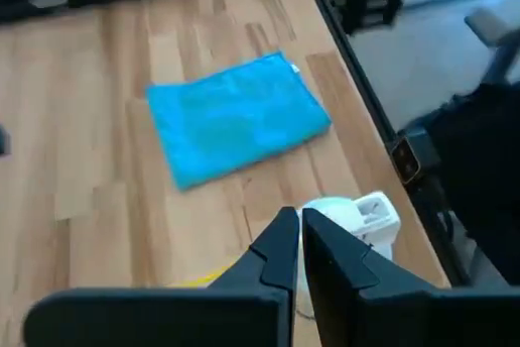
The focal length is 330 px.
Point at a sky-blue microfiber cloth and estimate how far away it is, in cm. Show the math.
Position in the image: (235, 120)
Edge pixels: (161, 140), (308, 88)
Size in the image = sqrt((308 - 161)^2 + (140 - 88)^2) = 156 px
Real size ≈ 20.1 cm
Depth = focal length * real size / size in the image = 330 * 20.1 / 156 = 42.5 cm
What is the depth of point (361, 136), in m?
0.407
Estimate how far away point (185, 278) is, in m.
0.334
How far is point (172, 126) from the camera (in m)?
0.422
